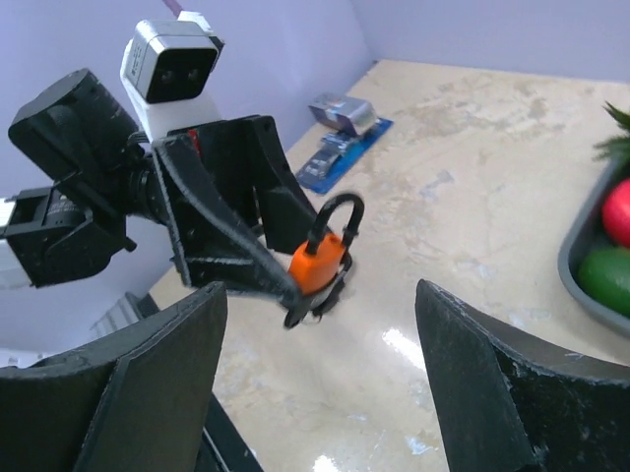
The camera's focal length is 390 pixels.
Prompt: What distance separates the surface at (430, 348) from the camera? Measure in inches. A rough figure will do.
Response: 5 in

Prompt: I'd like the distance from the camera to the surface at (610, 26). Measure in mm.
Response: 503 mm

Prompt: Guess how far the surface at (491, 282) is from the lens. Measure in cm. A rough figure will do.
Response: 45 cm

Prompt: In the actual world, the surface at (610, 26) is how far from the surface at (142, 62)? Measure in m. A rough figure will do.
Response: 0.59 m

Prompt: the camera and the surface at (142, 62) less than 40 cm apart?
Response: Yes

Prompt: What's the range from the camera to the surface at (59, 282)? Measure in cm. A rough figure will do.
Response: 31 cm

